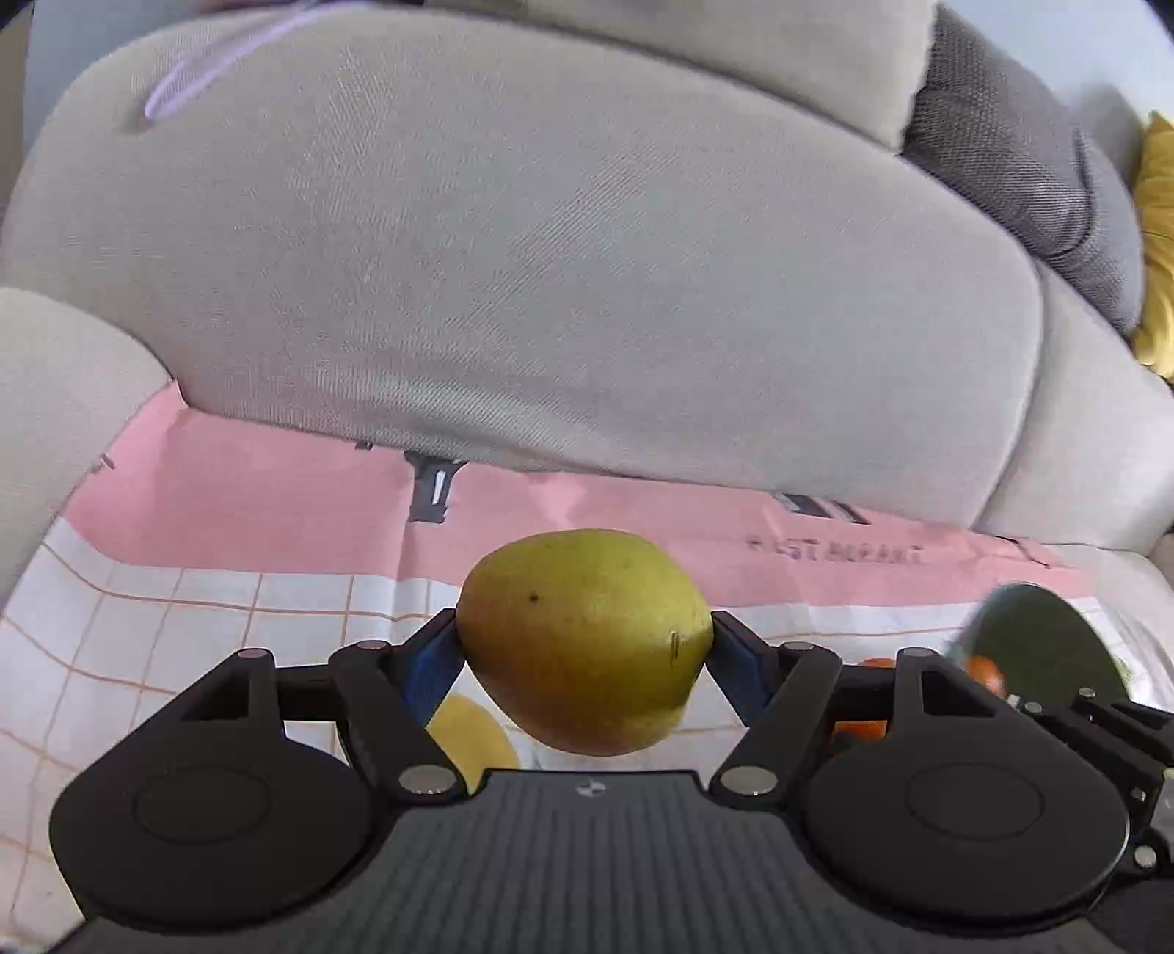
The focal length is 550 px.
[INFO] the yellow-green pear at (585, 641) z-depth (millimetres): 112
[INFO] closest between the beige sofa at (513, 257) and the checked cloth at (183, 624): checked cloth
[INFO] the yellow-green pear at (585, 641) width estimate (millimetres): 60
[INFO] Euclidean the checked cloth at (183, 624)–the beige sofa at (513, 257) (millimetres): 268
